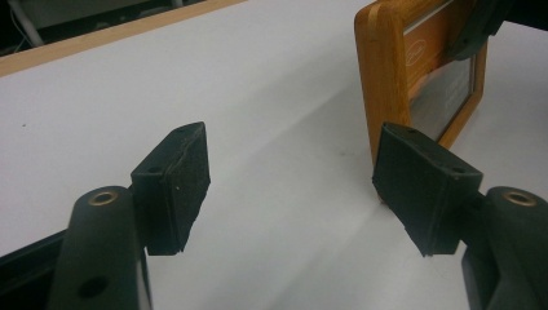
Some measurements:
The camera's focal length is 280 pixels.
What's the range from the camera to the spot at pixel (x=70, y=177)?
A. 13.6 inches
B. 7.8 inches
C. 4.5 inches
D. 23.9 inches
B
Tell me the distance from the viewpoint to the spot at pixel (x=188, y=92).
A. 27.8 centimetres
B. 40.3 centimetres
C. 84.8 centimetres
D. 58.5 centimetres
A
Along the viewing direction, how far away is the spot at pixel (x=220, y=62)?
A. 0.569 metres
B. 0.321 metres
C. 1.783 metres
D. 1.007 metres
B
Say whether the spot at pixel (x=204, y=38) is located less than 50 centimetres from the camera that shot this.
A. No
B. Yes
B
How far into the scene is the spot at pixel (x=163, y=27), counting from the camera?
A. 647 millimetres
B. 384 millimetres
B
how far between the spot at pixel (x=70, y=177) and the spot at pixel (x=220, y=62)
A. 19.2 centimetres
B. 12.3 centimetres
A
